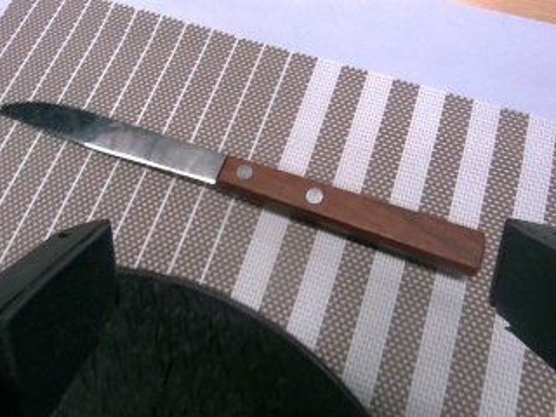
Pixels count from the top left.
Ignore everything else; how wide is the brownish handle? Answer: Roughly 0.014 m.
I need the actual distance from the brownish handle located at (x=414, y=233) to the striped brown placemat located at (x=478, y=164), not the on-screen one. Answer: Roughly 0.045 m.
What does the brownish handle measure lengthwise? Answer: Roughly 0.095 m.
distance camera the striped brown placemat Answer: Roughly 0.147 m.
